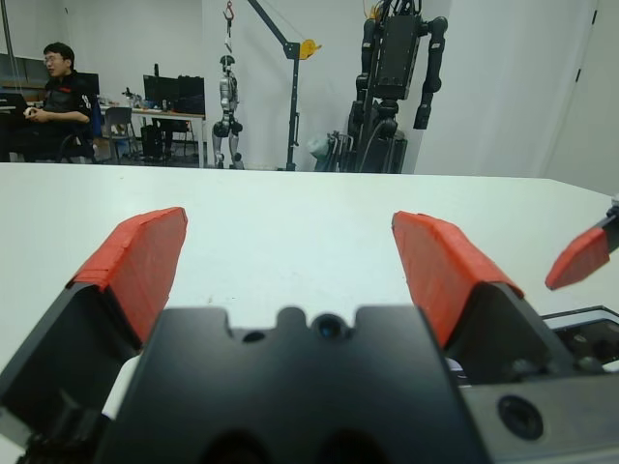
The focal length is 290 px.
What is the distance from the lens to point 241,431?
0.133 feet
